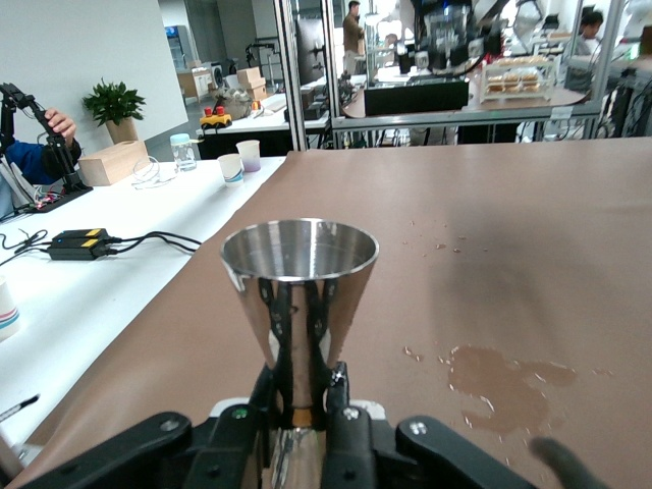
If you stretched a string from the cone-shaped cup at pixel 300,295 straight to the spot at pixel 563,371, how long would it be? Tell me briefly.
17.6 in
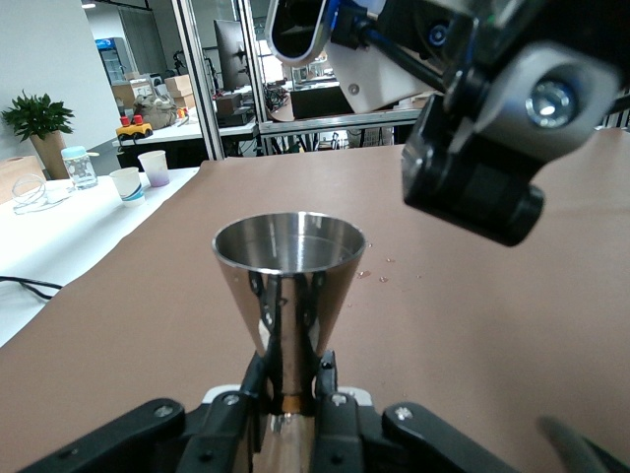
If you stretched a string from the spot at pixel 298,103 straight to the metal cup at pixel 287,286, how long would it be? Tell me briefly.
68.1 in
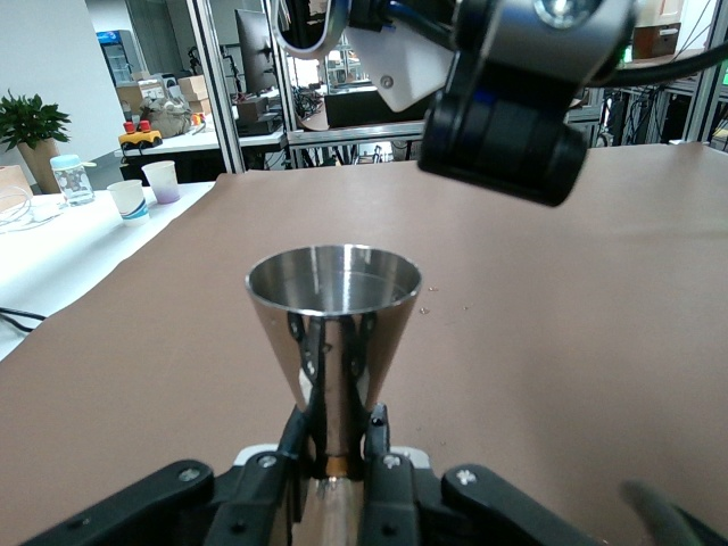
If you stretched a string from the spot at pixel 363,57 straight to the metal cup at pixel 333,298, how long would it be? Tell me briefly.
5.5 in
